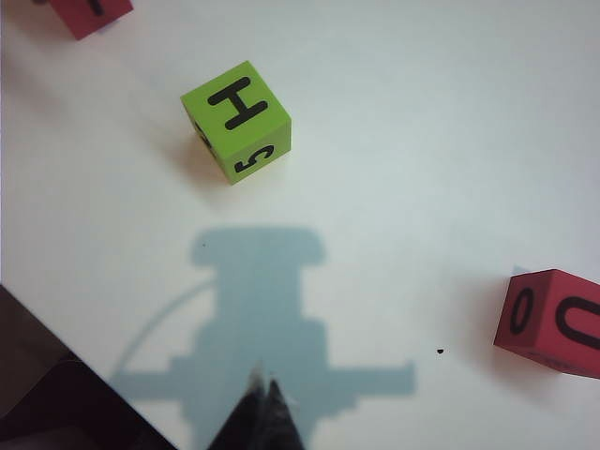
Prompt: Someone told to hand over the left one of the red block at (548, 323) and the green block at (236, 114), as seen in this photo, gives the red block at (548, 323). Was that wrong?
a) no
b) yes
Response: b

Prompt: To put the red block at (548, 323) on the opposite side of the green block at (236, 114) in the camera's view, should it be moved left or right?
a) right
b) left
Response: b

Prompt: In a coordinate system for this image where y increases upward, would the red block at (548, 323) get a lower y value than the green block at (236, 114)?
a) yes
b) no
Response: a

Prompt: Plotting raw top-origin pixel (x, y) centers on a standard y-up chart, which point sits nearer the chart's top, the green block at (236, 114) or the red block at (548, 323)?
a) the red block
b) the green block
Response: a

